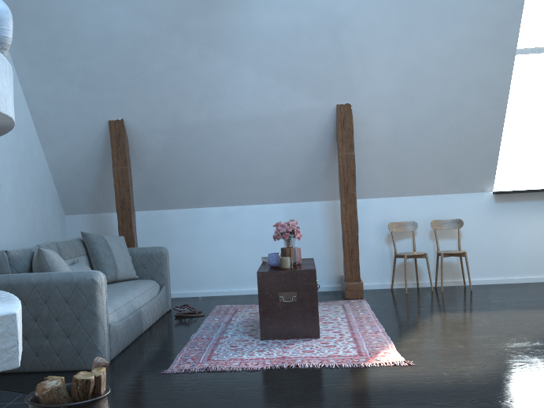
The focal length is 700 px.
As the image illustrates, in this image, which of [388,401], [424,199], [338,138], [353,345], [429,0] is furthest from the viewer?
[424,199]

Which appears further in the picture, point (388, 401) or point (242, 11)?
point (242, 11)

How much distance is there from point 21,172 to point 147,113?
1.31 meters

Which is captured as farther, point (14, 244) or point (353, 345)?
point (14, 244)

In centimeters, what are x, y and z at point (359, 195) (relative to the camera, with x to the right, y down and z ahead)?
(92, -9, 741)

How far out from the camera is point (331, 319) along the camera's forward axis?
577 centimetres

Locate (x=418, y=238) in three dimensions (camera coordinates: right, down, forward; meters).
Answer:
(1.53, 0.35, 7.42)

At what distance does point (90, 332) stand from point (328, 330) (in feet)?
6.04

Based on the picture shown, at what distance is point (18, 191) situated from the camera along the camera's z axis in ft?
20.7

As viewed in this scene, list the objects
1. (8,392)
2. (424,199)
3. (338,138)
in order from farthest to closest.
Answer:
1. (424,199)
2. (338,138)
3. (8,392)

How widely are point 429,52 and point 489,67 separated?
0.58 metres

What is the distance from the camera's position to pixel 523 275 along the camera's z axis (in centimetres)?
739

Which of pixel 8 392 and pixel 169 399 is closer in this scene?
pixel 169 399

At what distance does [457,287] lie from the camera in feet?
24.0

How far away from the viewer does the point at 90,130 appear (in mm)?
6827

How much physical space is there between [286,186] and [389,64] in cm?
170

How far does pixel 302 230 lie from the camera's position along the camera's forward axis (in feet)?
24.5

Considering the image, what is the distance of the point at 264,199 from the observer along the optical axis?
744 cm

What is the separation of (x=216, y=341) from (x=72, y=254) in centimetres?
157

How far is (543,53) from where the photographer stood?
1302 centimetres

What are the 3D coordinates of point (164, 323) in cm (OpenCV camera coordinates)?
(-92, 102, 595)

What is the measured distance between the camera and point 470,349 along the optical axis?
14.7ft

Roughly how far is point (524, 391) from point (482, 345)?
1049 mm
